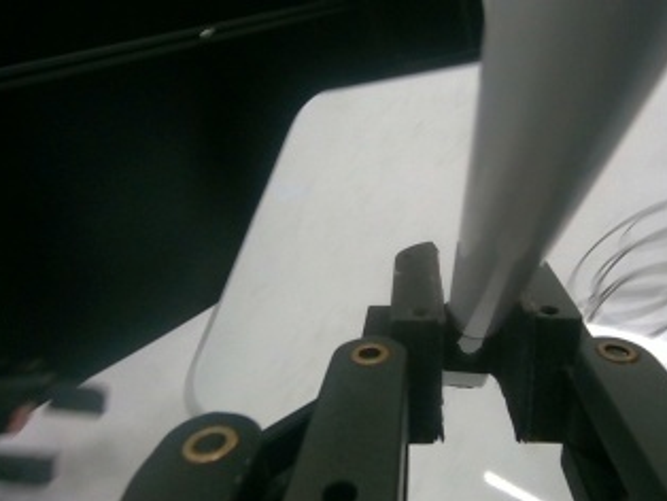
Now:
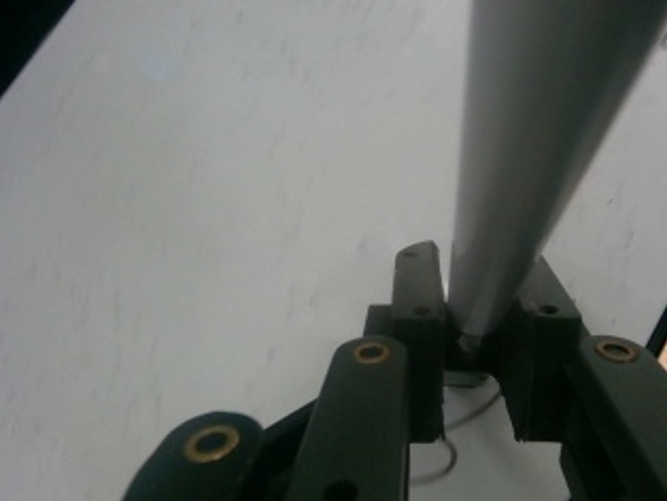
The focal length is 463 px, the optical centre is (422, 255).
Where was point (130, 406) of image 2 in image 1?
hidden
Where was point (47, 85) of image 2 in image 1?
[283, 211]
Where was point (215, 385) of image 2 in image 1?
hidden
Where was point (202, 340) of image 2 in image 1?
hidden
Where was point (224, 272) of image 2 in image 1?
hidden
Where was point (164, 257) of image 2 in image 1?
hidden
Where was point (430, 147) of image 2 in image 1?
[605, 169]
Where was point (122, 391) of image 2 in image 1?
hidden
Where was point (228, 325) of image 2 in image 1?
hidden
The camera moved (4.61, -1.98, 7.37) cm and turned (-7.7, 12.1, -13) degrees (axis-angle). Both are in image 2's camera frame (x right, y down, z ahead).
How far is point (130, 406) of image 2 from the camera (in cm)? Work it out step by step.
Match in image 1: hidden, so can't triangulate
Estimated depth ~ 15.7 cm
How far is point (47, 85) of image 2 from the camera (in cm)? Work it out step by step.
Match in image 1: (283, 211)
Lens distortion: small
Corrected for the turn = (283, 211) rotated by (7.7, -12.1, 13) degrees = (186, 94)
Parallax in x = 186 - 47 = 139 px
Pixels from centre = 186 - 422 = -236 px
Depth = (focal length * move right - pixels from centre * move ahead) / parallax = (463 * 4.61 - (-236) * 7.37) / 139 = (2134.43 - (-1739.32)) / 139 = 3873.75 / 139 = 27.9 cm
